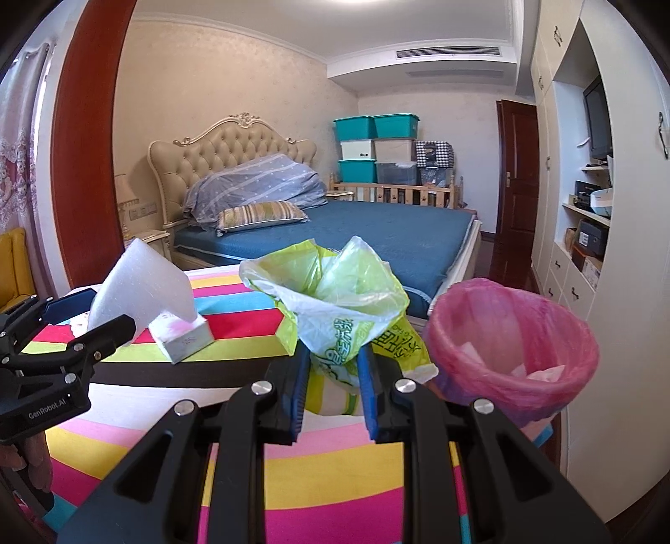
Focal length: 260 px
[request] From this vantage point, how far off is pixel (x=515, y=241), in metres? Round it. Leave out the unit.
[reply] 3.03
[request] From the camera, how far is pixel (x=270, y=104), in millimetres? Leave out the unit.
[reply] 2430
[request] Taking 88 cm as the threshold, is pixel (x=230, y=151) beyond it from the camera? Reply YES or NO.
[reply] YES
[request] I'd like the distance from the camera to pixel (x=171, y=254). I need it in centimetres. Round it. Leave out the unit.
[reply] 180
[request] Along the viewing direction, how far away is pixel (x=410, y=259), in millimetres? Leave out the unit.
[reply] 920
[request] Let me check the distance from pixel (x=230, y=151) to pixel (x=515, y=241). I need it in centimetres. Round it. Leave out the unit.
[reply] 377
